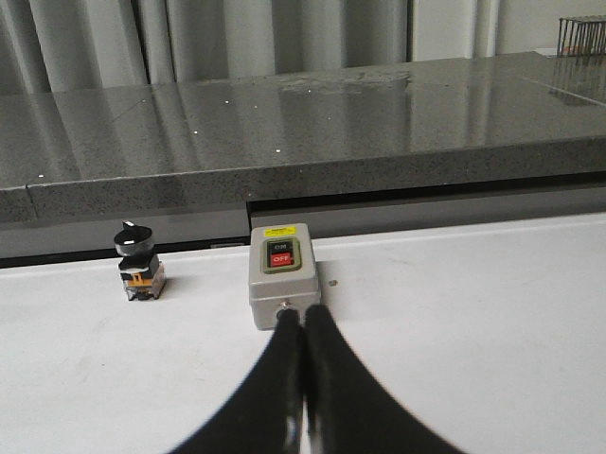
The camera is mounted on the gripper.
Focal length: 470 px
measured depth of the point at [154, 191]	49.9 cm
distance camera to the grey box seen at [282, 272]	39.2 cm
the point at [347, 428] depth	6.6 cm
nearer the camera, the point at [34, 347] or the point at [506, 135]	the point at [34, 347]
greater camera distance (the point at [430, 264], the point at [365, 39])	the point at [365, 39]
true distance the point at [154, 191] to the grey box seen at [282, 272]	19.2 cm
